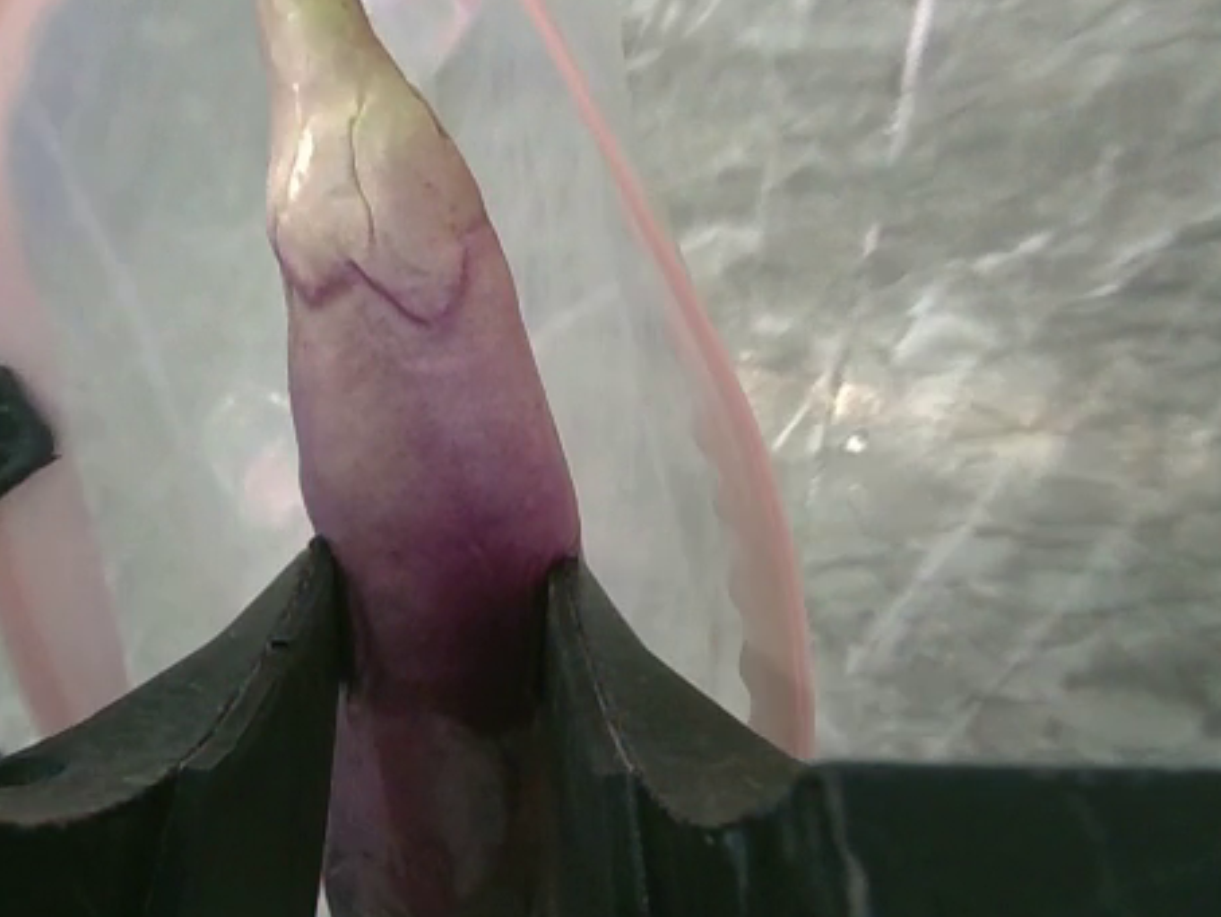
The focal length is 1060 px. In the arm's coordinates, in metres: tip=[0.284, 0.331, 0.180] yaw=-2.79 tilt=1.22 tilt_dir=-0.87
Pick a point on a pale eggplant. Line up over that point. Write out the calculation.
Pale eggplant: pixel (434, 469)
Going straight down, the gripper lands at: (442, 582)
Gap right in the picture ≈ 0.014 m
Gap up in the picture ≈ 0.012 m
Picture right, in the arm's axes = (cos(yaw), sin(yaw)) = (cos(-2.79), sin(-2.79)) = (-0.939, -0.344)
Picture up, in the arm's axes = (-sin(yaw), cos(yaw)) = (0.344, -0.939)
Move = gap right × picture right + gap up × picture up = 0.014 × (-0.939, -0.344) + 0.012 × (0.344, -0.939) = (-0.009, -0.016) m
Target = tip + move = (0.284, 0.331) + (-0.009, -0.016) = (0.275, 0.315) m
Length of the move = √((-0.009)² + (-0.016)²) = 0.018 m
Lined up before the move (within 0.02 m)? 0.018 < 0.02, so yes
